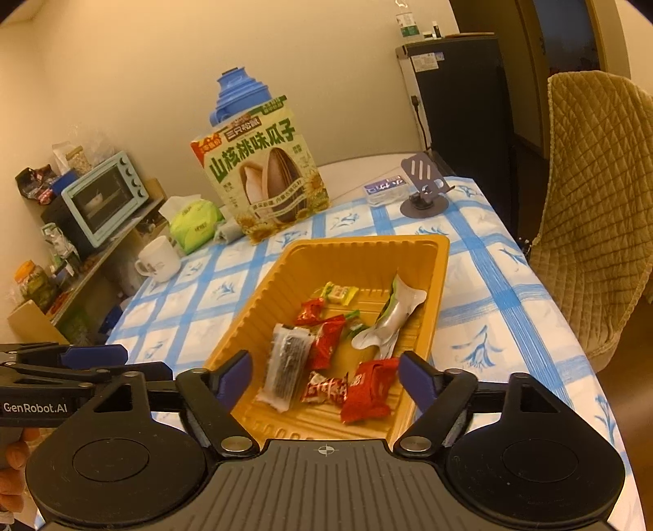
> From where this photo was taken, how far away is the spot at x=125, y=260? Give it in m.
1.173 metres
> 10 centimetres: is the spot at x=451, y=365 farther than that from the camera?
yes
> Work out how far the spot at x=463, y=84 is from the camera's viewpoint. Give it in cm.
69.1 centimetres
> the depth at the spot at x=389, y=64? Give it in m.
0.928 metres
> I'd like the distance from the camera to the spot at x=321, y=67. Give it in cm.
95.5 centimetres
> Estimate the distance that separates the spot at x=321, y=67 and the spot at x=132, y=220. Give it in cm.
103.0 centimetres
